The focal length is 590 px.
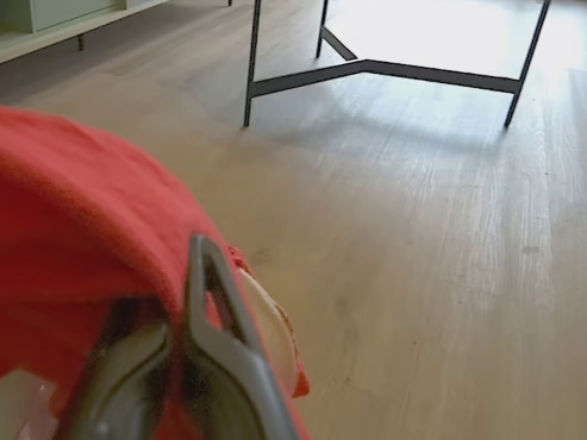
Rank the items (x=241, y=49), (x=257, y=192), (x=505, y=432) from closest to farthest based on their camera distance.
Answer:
(x=505, y=432) → (x=257, y=192) → (x=241, y=49)

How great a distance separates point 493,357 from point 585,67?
162.3 centimetres

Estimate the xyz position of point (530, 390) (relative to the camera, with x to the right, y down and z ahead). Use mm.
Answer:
(305, 224, 887)

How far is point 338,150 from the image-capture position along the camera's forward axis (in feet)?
4.77

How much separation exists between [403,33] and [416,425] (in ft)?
6.25

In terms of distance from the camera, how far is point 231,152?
1.39 m

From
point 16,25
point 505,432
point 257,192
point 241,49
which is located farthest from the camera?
point 241,49

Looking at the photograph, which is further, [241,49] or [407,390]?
[241,49]

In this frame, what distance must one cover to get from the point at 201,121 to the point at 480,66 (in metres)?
1.09

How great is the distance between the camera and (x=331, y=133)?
5.002 ft

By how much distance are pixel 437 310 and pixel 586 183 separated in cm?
64.4

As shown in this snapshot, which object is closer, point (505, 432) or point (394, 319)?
point (505, 432)

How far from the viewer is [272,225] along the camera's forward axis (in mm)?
1145

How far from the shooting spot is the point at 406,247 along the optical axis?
44.76 inches

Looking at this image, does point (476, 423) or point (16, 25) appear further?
point (16, 25)

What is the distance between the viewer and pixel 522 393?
0.88m

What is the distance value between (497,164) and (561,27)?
1533mm

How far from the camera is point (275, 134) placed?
4.897 ft

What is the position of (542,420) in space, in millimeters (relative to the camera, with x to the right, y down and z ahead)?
(303, 248, 843)

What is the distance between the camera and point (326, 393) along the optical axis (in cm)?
82.3

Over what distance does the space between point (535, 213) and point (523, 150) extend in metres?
0.31

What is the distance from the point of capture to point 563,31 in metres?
2.65

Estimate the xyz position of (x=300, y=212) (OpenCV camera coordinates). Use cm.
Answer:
(1.0, -1.5, 119.5)
